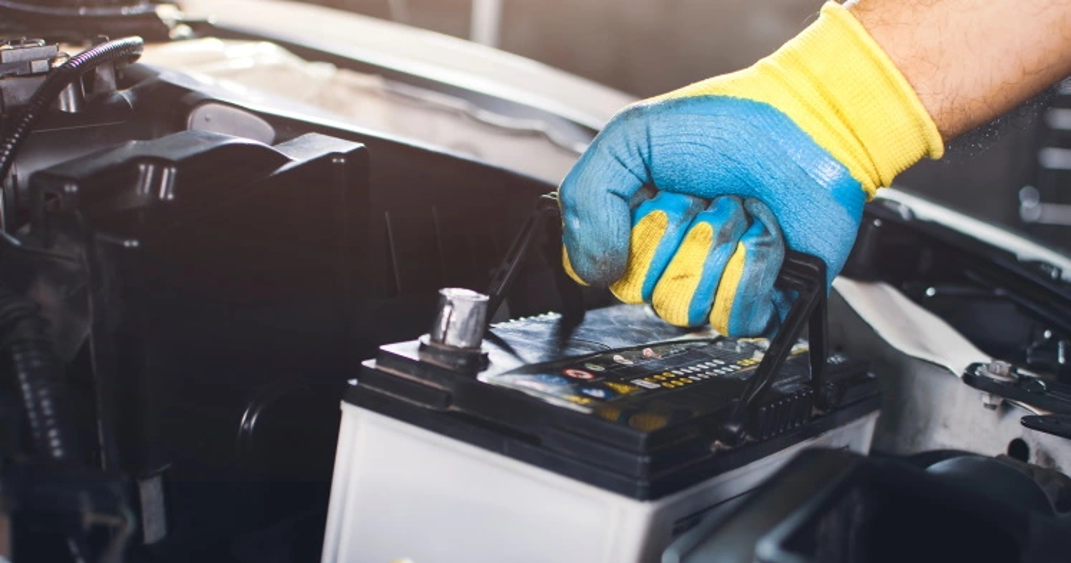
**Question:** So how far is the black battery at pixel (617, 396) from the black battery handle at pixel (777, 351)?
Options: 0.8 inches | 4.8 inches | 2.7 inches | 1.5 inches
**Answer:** 2.7 inches

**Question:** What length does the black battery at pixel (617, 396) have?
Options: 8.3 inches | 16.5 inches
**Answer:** 8.3 inches

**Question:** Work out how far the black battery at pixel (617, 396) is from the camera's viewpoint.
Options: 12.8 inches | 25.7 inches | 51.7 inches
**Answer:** 25.7 inches

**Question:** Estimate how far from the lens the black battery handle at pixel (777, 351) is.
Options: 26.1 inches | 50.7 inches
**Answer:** 26.1 inches

